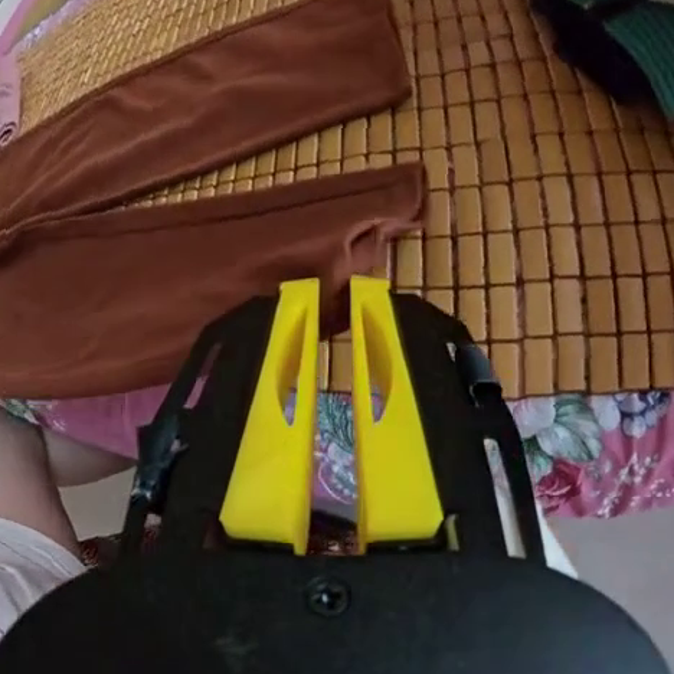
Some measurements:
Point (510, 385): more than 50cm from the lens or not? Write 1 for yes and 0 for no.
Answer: 0
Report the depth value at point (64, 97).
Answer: 49.3cm
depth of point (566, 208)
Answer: 22.8cm
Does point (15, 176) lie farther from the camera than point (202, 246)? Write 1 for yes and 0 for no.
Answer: 1
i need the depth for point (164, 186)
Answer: 35.9cm
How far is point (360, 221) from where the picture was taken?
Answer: 27.7cm
